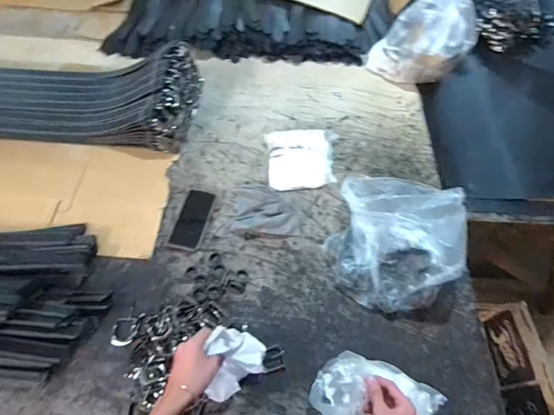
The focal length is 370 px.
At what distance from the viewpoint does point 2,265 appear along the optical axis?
2.522 ft

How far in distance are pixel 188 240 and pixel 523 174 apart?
882mm

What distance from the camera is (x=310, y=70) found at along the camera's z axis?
1201mm

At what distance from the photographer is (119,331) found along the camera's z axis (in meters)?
0.742

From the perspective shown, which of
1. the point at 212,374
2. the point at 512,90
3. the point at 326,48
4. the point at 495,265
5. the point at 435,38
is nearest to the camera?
the point at 212,374

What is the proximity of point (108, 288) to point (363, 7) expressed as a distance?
1.209 metres

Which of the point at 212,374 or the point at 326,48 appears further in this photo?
the point at 326,48

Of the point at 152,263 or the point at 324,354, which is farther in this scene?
the point at 152,263

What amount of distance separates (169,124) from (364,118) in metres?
0.568

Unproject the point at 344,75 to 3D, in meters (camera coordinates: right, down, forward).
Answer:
(0.219, -0.430, 1.206)

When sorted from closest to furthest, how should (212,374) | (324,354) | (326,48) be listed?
1. (212,374)
2. (324,354)
3. (326,48)

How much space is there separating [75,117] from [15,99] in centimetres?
17.1

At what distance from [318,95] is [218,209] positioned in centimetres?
50.4

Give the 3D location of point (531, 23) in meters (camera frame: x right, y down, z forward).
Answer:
(0.869, -0.630, 1.287)

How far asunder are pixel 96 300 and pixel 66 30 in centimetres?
105.2

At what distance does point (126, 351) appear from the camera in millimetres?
727

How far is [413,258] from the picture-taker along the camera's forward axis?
0.773 meters

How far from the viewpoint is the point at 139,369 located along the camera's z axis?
70.3 centimetres

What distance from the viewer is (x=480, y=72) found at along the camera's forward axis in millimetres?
1312

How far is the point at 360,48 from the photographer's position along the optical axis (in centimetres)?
120.7

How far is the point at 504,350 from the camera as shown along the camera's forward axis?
1.278 metres

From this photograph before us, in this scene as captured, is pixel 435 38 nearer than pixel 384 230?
No

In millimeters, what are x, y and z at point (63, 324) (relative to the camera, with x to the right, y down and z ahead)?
(-424, 233, 710)
